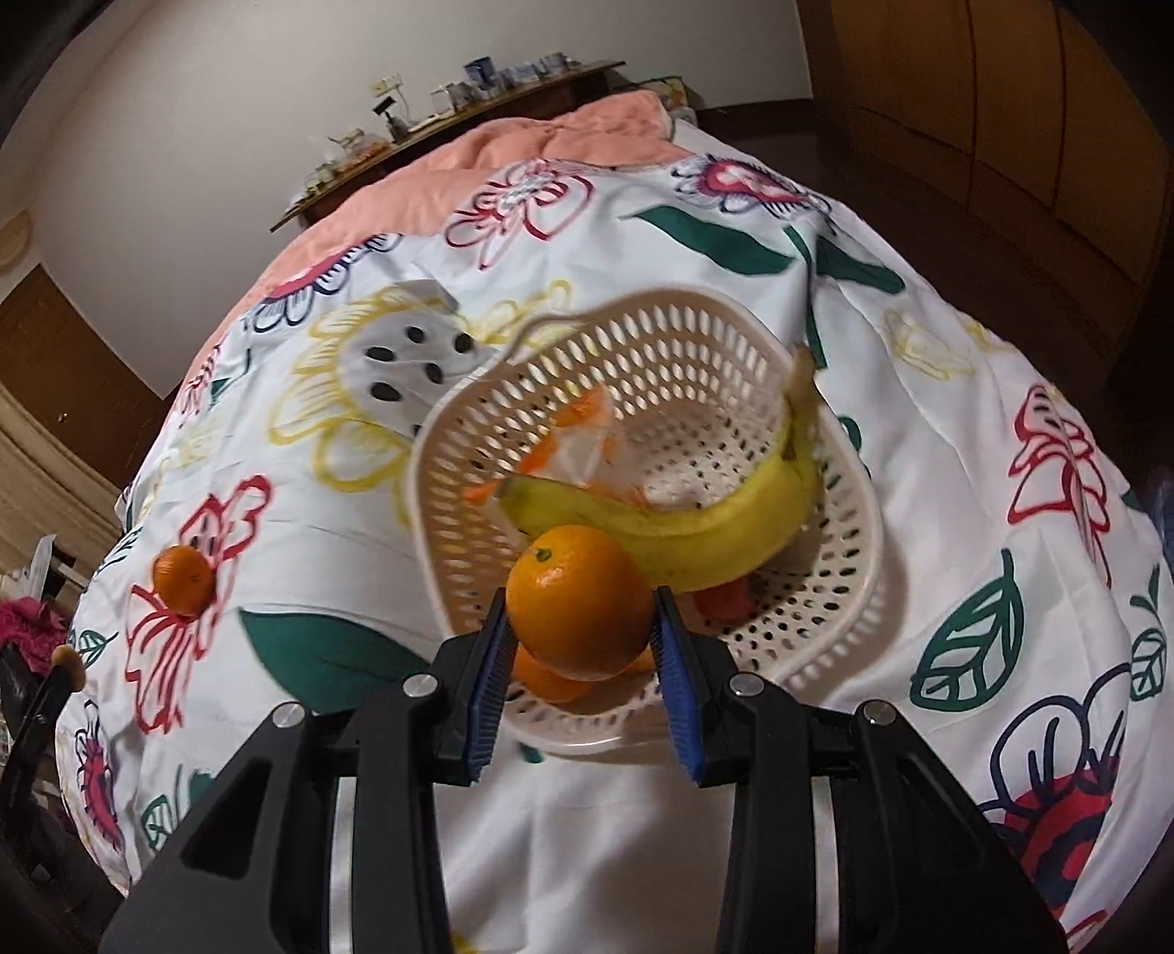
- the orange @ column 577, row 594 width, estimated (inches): 1.3
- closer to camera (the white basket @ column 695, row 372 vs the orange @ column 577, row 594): orange
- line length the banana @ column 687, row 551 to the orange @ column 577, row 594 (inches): 3.1
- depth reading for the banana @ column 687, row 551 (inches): 6.4
